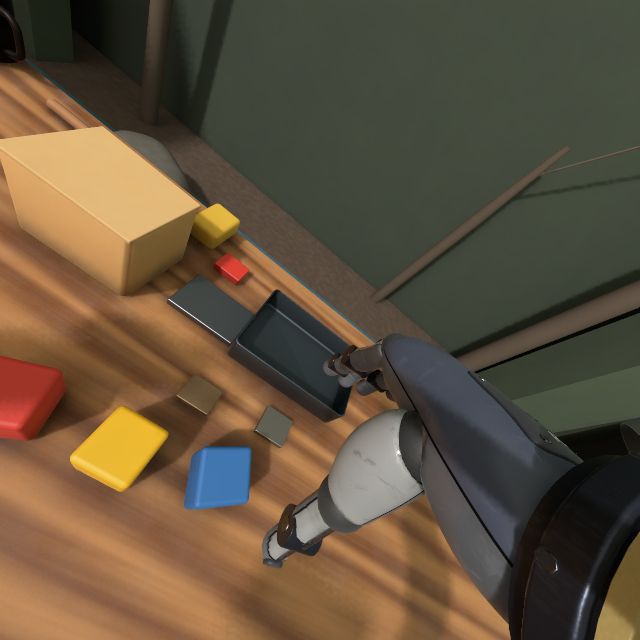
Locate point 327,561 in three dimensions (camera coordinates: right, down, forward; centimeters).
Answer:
(1.0, 33.5, 36.8)

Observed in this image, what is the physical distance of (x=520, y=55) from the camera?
1.459 metres

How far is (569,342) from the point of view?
80.75 inches

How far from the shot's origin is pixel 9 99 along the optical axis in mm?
445

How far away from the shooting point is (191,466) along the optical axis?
322mm

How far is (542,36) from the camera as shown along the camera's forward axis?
1.396m

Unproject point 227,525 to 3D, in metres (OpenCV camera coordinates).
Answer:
(-0.114, 0.253, 0.326)

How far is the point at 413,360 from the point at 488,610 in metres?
0.673

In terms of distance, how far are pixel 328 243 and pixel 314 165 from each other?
0.664 m

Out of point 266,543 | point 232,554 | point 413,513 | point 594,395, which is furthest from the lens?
point 594,395

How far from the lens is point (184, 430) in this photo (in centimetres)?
35.0

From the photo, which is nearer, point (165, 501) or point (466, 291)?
point (165, 501)

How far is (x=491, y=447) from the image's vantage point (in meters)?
0.068

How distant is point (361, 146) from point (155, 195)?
202.4cm

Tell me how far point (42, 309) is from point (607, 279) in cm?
302.7

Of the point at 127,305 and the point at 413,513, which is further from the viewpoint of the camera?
the point at 413,513

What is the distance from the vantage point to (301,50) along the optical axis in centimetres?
173.3

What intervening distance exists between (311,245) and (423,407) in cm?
246.7

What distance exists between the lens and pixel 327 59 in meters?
1.720

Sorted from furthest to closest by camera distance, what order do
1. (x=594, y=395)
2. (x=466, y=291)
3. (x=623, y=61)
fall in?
(x=466, y=291)
(x=594, y=395)
(x=623, y=61)

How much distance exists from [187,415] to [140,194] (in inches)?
11.76

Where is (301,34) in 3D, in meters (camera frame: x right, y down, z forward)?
(-0.118, -1.814, 1.685)
